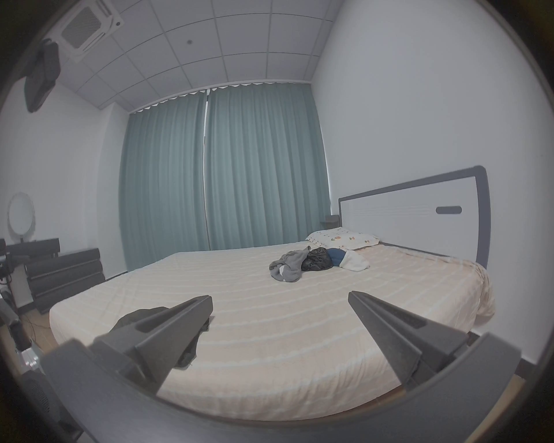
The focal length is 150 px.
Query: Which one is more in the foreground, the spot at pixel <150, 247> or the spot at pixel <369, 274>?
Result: spot at pixel <369, 274>
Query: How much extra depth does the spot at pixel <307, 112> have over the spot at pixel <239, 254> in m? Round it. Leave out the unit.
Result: 0.6
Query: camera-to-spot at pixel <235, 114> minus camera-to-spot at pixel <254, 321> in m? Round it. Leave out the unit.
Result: 1.5
